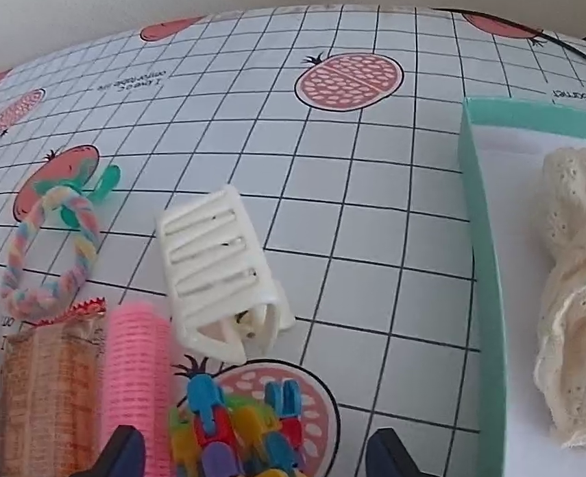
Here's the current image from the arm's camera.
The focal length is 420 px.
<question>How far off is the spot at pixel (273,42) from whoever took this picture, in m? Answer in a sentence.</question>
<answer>The camera depth at the spot at pixel (273,42) is 0.298 m.</answer>
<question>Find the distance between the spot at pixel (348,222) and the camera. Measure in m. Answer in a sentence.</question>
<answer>The camera is separated from the spot at pixel (348,222) by 0.182 m.</answer>
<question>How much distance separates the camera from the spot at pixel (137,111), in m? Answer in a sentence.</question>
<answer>The distance between the lens and the spot at pixel (137,111) is 0.274 m.</answer>
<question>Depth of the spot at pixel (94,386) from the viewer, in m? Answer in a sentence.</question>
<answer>The z-distance from the camera to the spot at pixel (94,386) is 0.137 m.</answer>
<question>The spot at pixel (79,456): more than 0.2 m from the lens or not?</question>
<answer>no</answer>
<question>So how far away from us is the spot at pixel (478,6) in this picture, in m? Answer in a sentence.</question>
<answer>The spot at pixel (478,6) lies at roughly 0.337 m from the camera.</answer>
